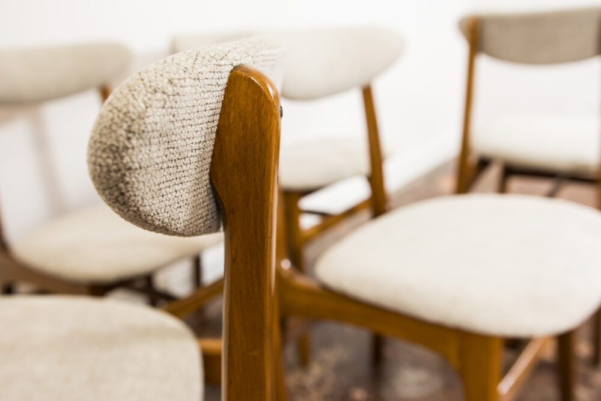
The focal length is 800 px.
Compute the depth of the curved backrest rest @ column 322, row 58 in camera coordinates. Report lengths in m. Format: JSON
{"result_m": 1.49}

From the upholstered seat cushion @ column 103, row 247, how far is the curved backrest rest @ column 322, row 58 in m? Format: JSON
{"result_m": 0.54}

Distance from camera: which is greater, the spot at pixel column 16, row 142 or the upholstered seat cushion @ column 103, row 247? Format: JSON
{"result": "spot at pixel column 16, row 142"}

